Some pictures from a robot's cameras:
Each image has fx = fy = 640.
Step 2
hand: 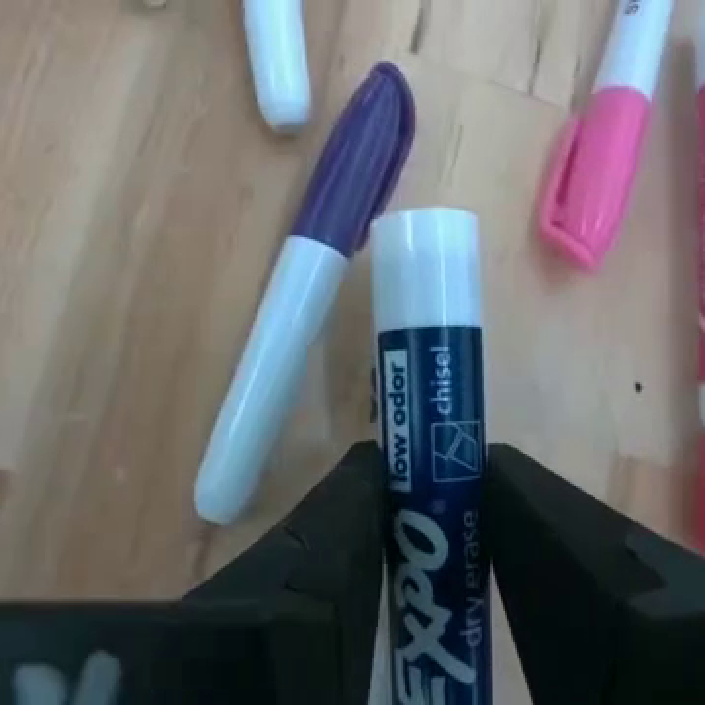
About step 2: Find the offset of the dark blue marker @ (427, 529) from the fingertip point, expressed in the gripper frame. left 0.1 inches, down 0.0 inches, back 0.7 inches
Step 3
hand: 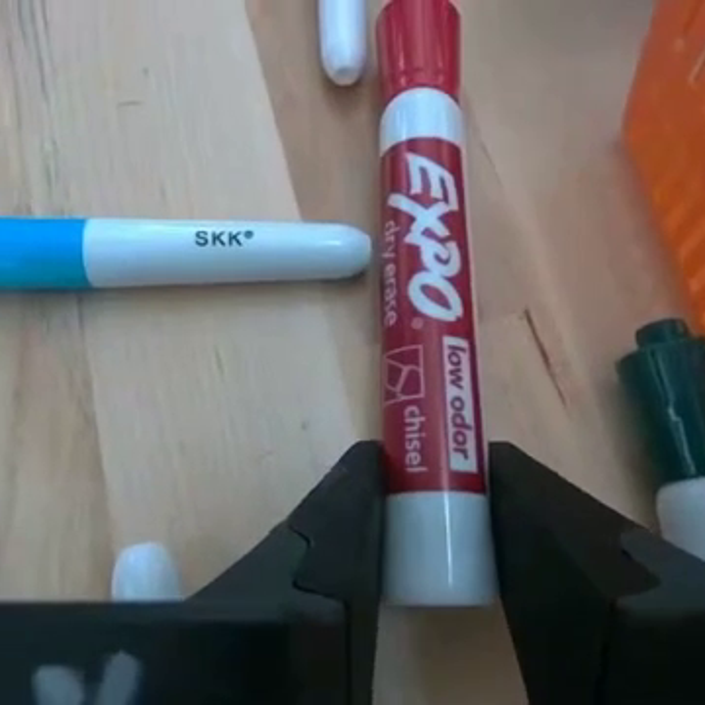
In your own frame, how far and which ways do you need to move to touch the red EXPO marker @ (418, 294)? left 0.1 inches, up 1.1 inches, forward 0.2 inches
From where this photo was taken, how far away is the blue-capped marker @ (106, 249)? 4.2 inches
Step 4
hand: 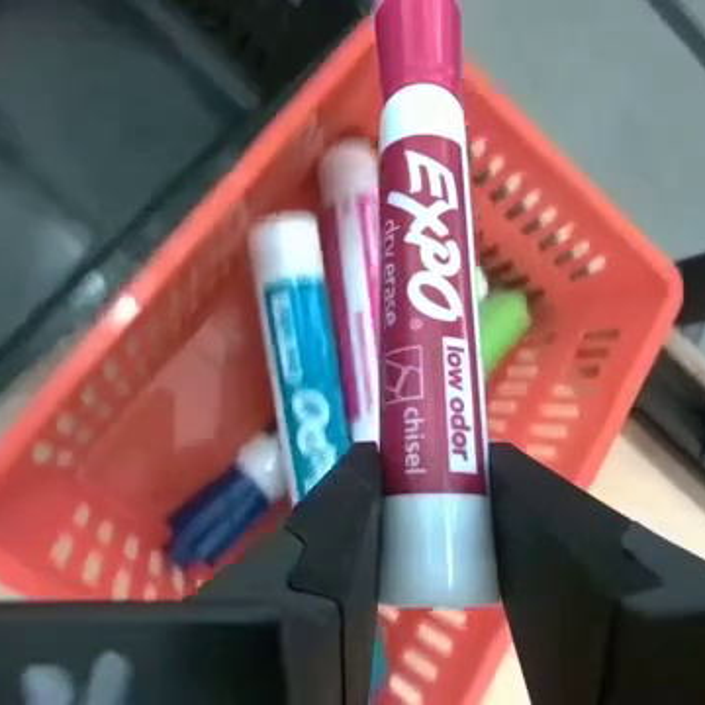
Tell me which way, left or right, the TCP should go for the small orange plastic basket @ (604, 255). right
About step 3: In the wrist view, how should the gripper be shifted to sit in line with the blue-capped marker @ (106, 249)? left 2.2 inches, up 1.4 inches
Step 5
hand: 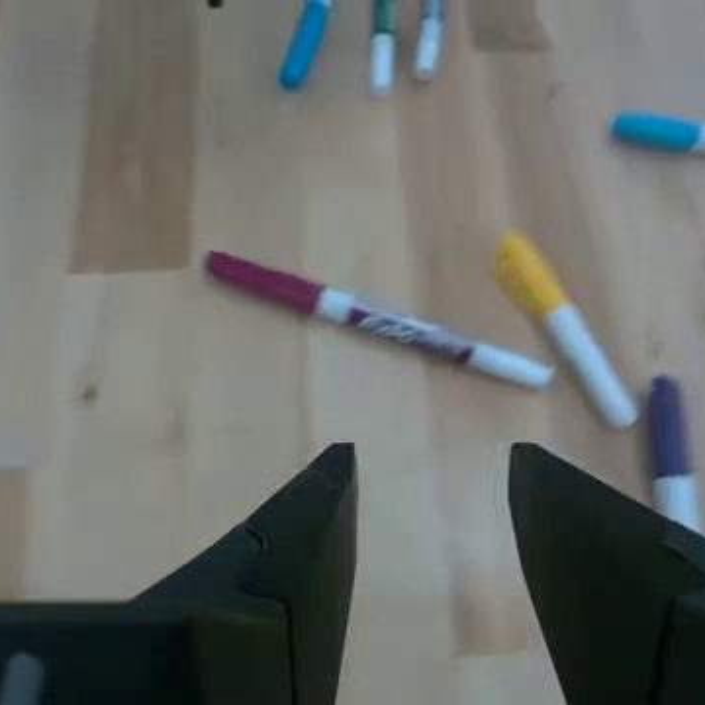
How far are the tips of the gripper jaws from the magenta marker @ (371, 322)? 5.1 inches
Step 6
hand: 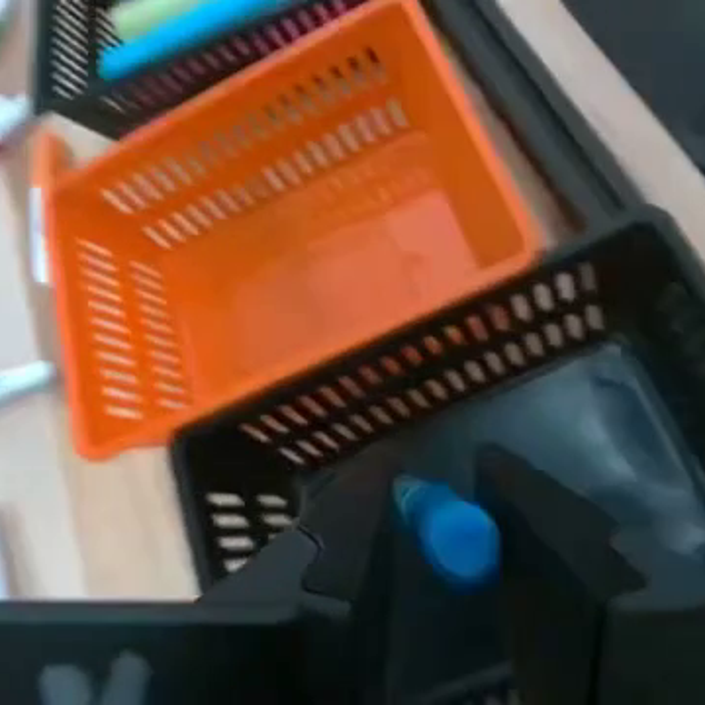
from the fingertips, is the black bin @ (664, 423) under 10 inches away yes
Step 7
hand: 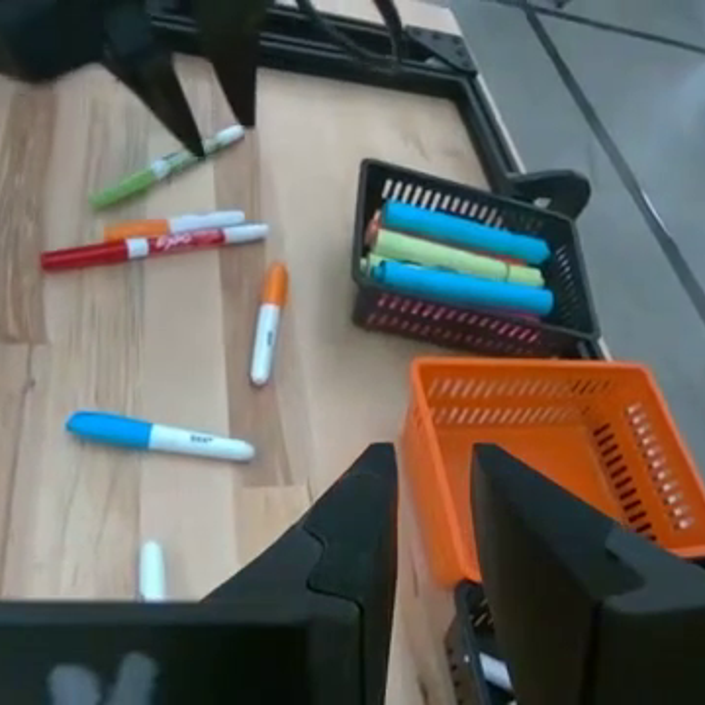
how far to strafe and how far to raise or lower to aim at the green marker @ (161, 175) left 5.9 inches, up 0.8 inches
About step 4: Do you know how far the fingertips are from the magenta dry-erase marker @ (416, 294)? 1.1 inches
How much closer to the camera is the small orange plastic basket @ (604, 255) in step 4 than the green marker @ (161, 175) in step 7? 9.2 inches
